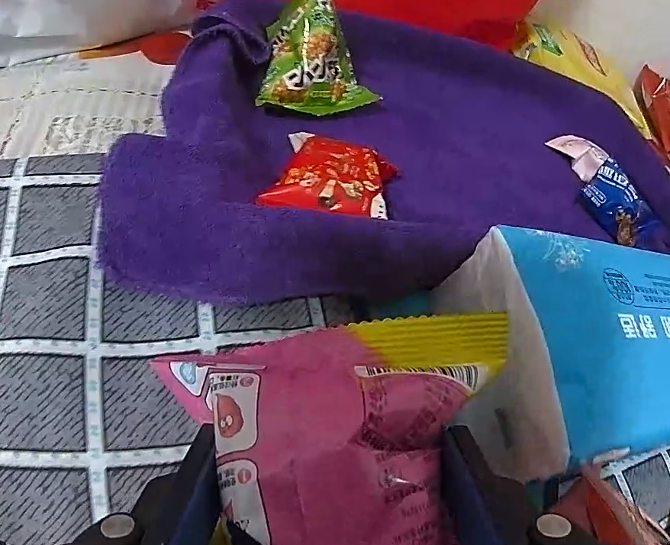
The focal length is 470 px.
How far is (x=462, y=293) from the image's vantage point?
0.176 m

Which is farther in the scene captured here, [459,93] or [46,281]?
[459,93]

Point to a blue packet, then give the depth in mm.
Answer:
(616, 194), 260 mm

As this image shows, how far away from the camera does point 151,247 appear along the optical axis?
6.17 inches

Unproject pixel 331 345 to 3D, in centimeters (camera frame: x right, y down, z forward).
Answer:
(-0.1, 1.8, 11.8)

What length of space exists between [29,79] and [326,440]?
10.93 inches

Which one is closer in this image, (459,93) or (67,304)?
(67,304)

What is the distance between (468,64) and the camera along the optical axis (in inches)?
12.63

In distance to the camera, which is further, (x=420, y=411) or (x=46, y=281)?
(x=46, y=281)

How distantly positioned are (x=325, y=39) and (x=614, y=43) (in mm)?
422

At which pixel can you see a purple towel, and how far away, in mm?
[456,167], 260 mm

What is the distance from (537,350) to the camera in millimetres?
133

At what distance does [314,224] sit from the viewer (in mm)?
159

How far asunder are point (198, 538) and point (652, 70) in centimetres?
64.8

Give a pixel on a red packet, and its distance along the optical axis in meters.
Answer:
(330, 178), 0.189 meters

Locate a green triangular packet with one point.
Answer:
(311, 53)

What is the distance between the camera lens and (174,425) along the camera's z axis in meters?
0.142

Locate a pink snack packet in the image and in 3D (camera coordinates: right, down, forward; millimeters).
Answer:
[342,457], at (1, 38, 91)

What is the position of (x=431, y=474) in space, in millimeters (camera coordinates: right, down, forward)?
(22, 45, 97)

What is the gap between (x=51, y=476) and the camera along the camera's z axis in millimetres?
119

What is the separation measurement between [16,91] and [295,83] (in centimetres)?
16.9

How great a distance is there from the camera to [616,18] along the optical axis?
410mm
